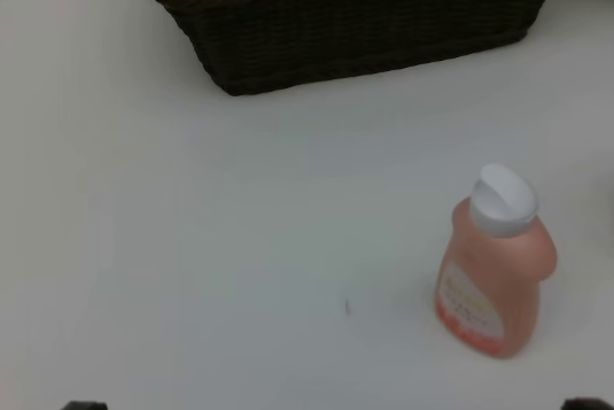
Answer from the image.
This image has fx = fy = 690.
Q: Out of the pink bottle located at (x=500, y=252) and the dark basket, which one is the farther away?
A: the dark basket
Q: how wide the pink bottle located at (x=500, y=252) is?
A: 4.8cm
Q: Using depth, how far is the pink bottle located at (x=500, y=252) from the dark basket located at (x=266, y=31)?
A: 22.6cm
